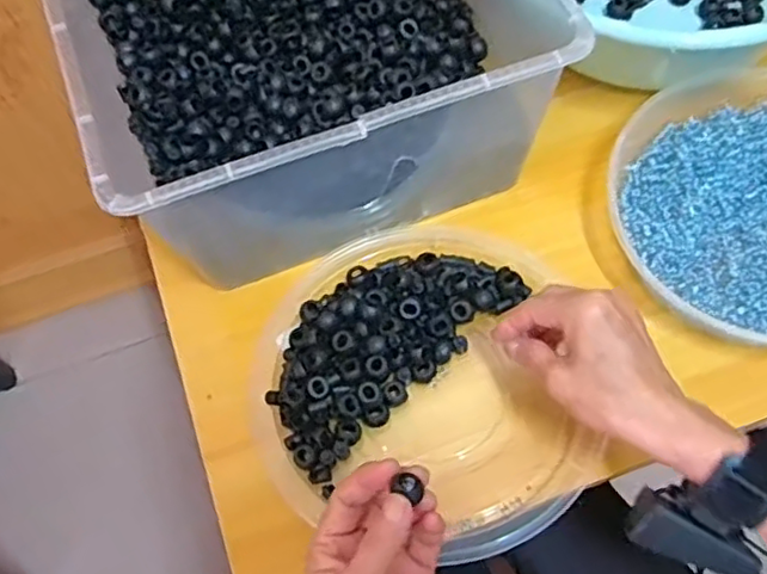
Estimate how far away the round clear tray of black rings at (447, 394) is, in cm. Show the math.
Opposite edges: (258, 444), (601, 446)
Actual size ≈ 23.4 cm
Size in pixels = √((601 - 258)² + (446 - 444)²) = 343 px
Focal length ≈ 720 px
Distance from the camera = focal length × actual size / size in pixels = 720 × 23.4 / 343 = 49.1 cm
